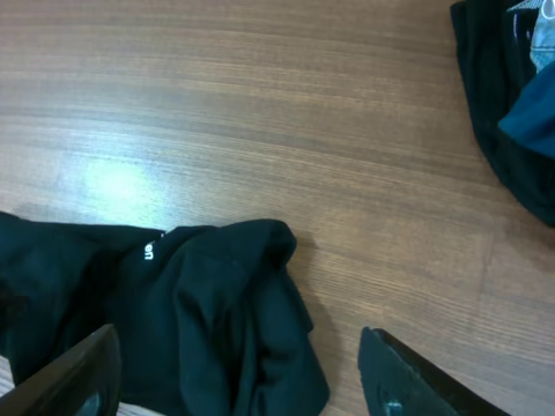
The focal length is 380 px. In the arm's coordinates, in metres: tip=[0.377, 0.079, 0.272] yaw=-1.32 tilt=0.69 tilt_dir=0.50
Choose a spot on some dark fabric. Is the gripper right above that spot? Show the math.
Dark fabric: pixel (541, 120)
Where the gripper would land: (305, 309)
Gap right in the picture ≈ 0.183 m
Gap up in the picture ≈ 0.140 m
Picture right, in the arm's axes = (cos(yaw), sin(yaw)) = (cos(-1.32), sin(-1.32)) = (0.248, -0.969)
Picture up, in the arm's axes = (-sin(yaw), cos(yaw)) = (0.969, 0.248)
Move = gap right × picture right + gap up × picture up = 0.183 × (0.248, -0.969) + 0.140 × (0.969, 0.248) = (0.181, -0.143) m
Target = tip + move = (0.377, 0.079) + (0.181, -0.143) = (0.558, -0.064) m
Distance to move = √(0.181² + (-0.143)²) = 0.231 m
Lined up (within 0.02 m)? 0.231 ≥ 0.02, so no
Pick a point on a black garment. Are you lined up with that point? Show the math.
Black garment: pixel (194, 292)
Where the gripper would land: (305, 309)
Gap right in the picture ≈ -0.088 m
Gap up in the picture ≈ 0.014 m
Picture right, in the arm's axes = (cos(yaw), sin(yaw)) = (cos(-1.32), sin(-1.32)) = (0.248, -0.969)
Picture up, in the arm's axes = (-sin(yaw), cos(yaw)) = (0.969, 0.248)
Move = gap right × picture right + gap up × picture up = -0.088 × (0.248, -0.969) + 0.014 × (0.969, 0.248) = (-0.008, 0.089) m
Target = tip + move = (0.377, 0.079) + (-0.008, 0.089) = (0.369, 0.168) m
Distance to move = √((-0.008)² + 0.089²) = 0.089 m
Lined up (within 0.02 m)? 0.089 ≥ 0.02, so no
